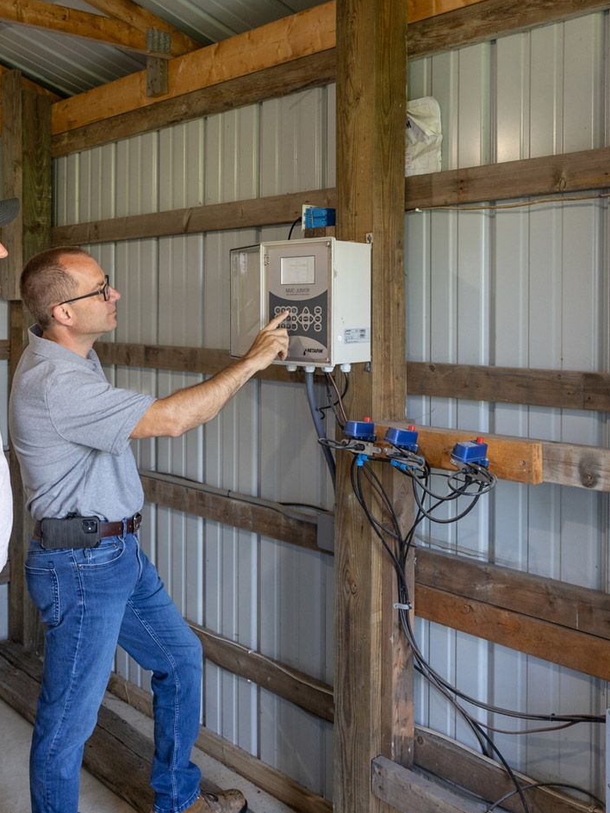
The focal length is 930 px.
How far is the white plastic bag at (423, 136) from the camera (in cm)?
258.8
